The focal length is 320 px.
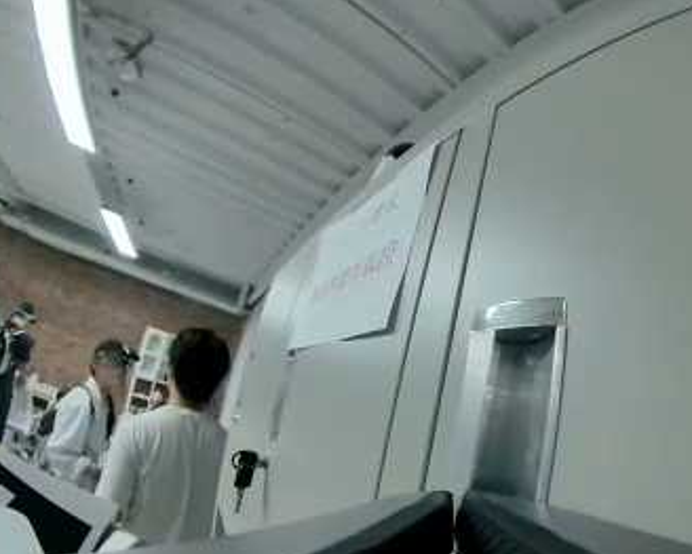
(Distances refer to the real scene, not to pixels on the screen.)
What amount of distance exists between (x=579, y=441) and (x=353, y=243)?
26.9 centimetres

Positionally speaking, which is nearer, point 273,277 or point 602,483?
point 602,483

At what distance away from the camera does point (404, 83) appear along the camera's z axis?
1370 mm

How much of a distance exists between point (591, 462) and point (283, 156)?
2.289 m

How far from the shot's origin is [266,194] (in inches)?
103.18

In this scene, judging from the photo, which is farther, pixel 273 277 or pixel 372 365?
pixel 273 277

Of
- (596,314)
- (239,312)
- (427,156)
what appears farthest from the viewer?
(239,312)

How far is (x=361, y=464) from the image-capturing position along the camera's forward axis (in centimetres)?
16.0

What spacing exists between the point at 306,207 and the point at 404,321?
2.521 meters

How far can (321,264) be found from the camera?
394 millimetres

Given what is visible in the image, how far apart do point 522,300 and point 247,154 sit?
7.822ft

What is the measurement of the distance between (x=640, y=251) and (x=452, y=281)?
0.089 metres

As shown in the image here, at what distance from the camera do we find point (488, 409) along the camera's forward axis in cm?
10.0

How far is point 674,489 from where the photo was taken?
37 mm

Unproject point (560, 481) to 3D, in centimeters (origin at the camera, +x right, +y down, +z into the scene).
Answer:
(5.8, 5.8, 6.5)

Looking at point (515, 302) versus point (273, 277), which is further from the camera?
point (273, 277)

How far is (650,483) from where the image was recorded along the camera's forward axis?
0.043 meters

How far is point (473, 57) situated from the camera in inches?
44.64

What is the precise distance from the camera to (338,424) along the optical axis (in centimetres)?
20.2

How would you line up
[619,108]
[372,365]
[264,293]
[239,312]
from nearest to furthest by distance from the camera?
[619,108] → [372,365] → [264,293] → [239,312]

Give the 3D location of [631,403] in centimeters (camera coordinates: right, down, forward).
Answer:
(7.3, 3.2, 5.7)

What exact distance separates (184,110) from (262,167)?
62.3 centimetres

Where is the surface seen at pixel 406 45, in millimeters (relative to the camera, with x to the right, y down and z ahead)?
(183, -957, 1201)
